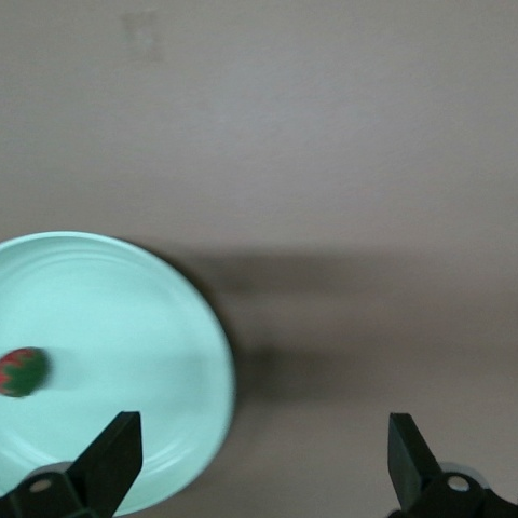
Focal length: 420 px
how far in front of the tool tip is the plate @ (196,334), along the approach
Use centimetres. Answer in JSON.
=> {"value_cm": 12.0}
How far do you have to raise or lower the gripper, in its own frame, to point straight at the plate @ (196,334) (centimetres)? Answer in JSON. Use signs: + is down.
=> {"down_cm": -0.4}
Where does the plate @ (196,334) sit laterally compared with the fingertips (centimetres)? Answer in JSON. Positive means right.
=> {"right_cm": -5.5}
